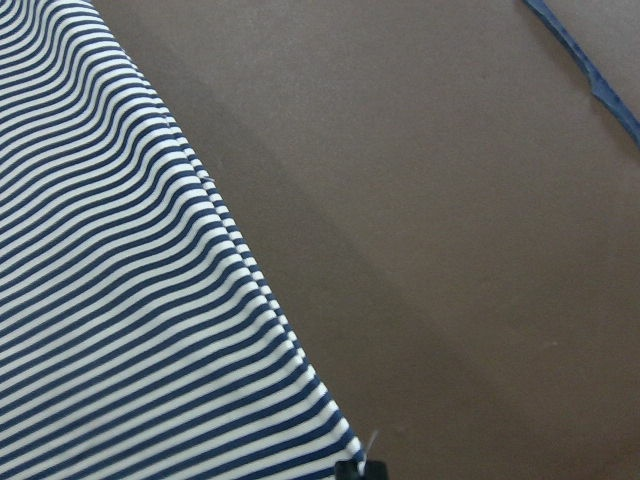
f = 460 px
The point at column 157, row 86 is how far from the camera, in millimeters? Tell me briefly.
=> Roughly 232 mm from the viewpoint.
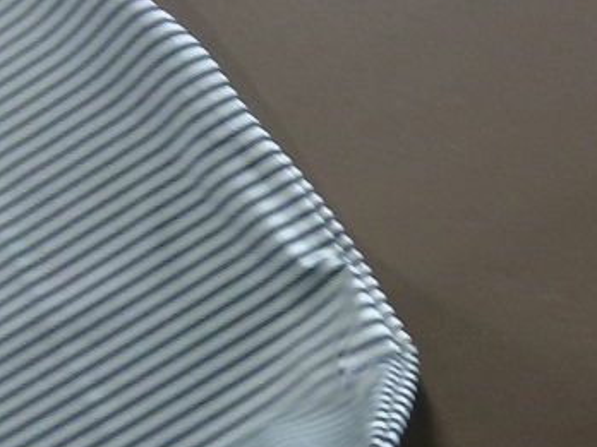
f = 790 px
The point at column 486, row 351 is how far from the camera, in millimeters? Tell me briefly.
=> Roughly 279 mm from the viewpoint.
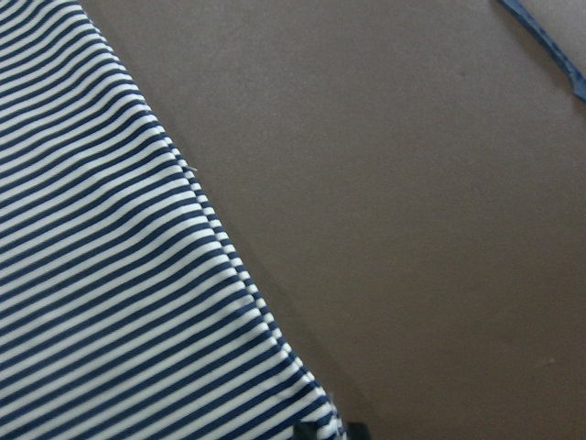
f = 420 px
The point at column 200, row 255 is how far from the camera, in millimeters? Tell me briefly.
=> Roughly 165 mm from the viewpoint.
